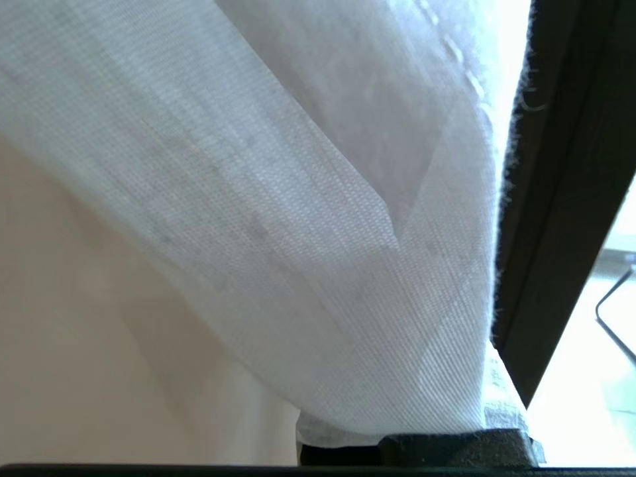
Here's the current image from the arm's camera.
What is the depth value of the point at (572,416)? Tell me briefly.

The point at (572,416) sits about 55.6 inches away.

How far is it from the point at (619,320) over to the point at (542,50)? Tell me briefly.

Roughly 74.5 inches in a straight line.

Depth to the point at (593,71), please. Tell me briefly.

It's 9.8 inches away.

